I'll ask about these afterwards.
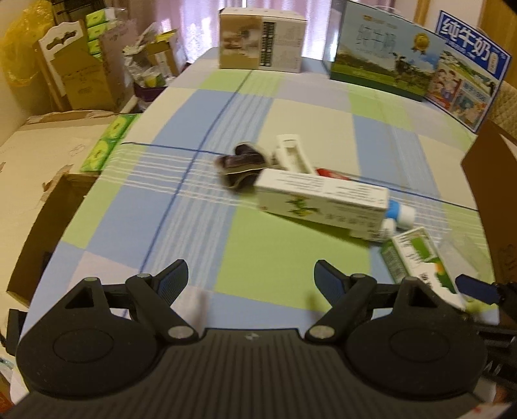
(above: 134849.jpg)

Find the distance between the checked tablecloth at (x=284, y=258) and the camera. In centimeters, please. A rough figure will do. 23
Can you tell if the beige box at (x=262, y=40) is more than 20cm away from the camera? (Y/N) Y.
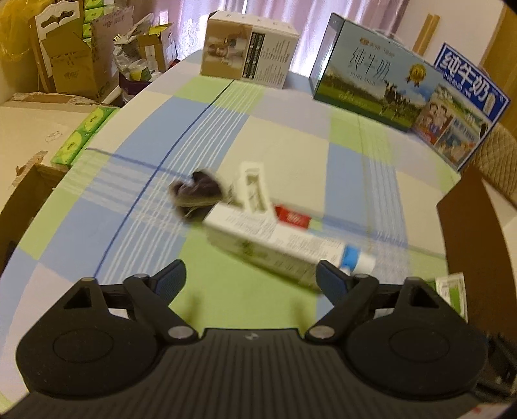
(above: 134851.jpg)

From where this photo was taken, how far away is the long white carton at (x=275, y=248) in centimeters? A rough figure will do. 20
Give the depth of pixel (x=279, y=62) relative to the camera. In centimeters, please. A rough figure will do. 43
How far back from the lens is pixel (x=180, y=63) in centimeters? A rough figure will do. 48
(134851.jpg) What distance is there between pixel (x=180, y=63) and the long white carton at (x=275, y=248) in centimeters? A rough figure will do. 50
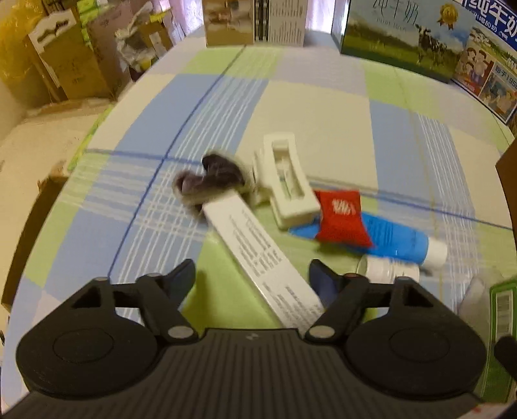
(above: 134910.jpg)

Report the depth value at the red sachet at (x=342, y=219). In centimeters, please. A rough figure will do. 17
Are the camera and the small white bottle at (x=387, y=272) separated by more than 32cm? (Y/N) N.
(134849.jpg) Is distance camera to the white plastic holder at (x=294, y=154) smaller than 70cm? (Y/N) Y.
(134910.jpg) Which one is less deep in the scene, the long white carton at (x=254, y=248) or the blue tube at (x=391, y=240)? long white carton
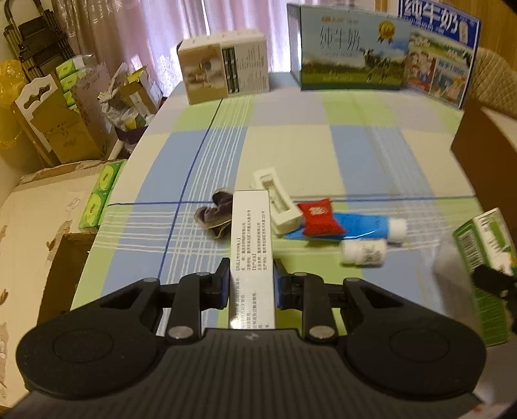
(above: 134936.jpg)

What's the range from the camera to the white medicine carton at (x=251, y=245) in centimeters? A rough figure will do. 15
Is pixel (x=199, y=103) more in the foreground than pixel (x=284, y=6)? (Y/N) Y.
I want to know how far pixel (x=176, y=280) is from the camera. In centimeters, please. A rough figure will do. 24
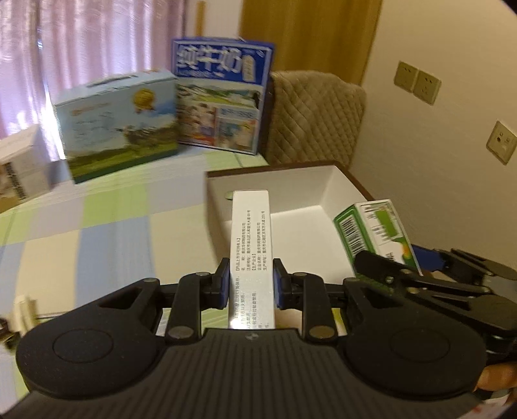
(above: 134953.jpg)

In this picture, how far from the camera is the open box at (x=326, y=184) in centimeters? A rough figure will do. 46
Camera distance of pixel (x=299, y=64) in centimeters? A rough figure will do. 63
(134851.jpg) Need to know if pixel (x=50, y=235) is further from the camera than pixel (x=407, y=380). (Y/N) Y.
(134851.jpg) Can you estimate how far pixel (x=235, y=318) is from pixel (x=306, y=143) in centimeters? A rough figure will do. 29
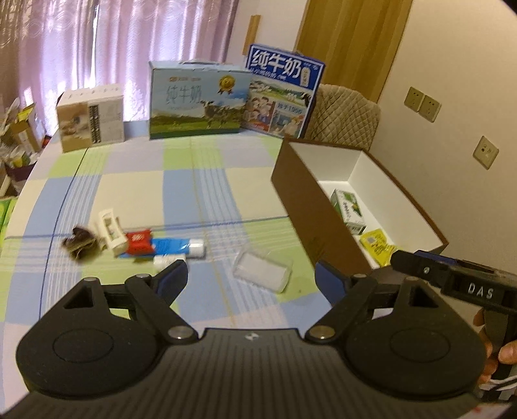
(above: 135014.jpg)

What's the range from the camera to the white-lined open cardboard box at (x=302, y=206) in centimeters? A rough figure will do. 44
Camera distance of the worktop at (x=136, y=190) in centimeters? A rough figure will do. 46
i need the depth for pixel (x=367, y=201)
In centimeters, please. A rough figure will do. 58
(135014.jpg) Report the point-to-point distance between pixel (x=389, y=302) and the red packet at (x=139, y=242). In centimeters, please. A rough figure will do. 34
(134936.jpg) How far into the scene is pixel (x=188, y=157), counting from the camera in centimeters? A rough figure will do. 38
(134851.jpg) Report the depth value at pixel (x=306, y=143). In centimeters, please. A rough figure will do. 38
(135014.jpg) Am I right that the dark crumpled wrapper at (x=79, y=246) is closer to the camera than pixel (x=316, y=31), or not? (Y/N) Y.
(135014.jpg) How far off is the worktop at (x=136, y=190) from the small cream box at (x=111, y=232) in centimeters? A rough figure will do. 14
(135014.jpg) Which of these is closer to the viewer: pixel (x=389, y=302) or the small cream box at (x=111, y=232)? pixel (x=389, y=302)
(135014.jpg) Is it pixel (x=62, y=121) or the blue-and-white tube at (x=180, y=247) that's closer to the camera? blue-and-white tube at (x=180, y=247)
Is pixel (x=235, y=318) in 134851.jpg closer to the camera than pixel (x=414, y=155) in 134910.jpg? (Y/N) Y.
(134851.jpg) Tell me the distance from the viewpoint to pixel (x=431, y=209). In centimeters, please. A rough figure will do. 36
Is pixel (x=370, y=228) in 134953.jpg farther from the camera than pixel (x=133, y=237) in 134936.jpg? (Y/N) N.
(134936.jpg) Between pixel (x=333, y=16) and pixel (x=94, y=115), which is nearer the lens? pixel (x=333, y=16)
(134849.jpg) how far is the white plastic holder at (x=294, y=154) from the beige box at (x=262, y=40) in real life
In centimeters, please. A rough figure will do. 32
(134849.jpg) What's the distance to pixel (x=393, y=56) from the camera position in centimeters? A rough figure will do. 40
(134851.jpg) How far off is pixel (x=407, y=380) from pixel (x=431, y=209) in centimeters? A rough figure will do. 44
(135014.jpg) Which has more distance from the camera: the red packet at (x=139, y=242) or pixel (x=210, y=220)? pixel (x=210, y=220)
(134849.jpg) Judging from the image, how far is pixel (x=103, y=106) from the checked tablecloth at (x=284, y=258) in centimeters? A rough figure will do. 108
